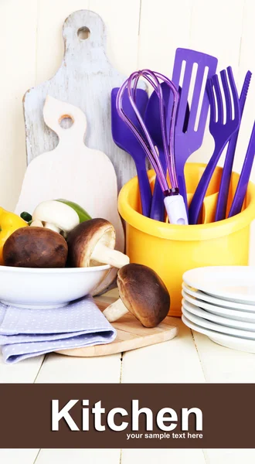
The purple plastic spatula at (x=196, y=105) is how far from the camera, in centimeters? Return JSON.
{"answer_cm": 114.0}
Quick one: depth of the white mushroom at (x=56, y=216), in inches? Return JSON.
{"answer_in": 41.3}
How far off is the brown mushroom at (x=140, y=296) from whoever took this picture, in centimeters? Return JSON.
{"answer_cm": 97.3}
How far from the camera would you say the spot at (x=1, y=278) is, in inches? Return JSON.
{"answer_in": 39.2}
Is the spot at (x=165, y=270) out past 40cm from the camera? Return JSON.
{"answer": true}
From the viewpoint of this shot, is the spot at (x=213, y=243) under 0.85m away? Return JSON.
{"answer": false}
